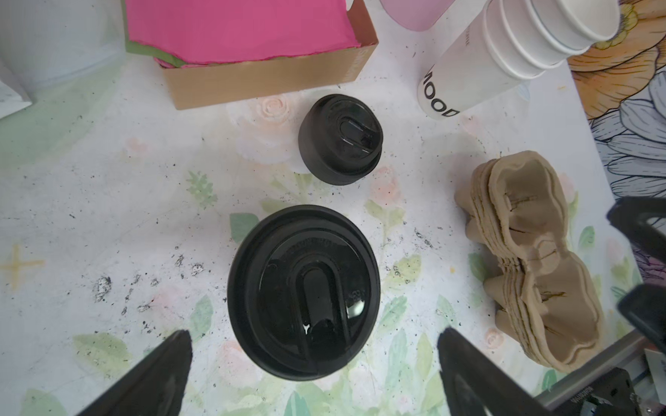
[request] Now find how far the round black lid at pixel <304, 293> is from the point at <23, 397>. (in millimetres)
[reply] around 225mm
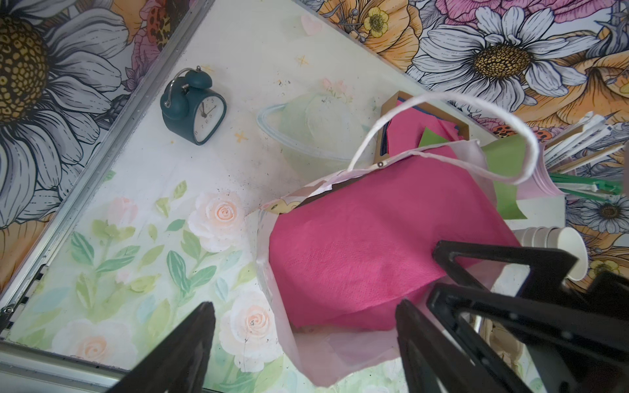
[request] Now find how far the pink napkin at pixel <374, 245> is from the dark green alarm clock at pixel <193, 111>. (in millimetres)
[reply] around 287mm
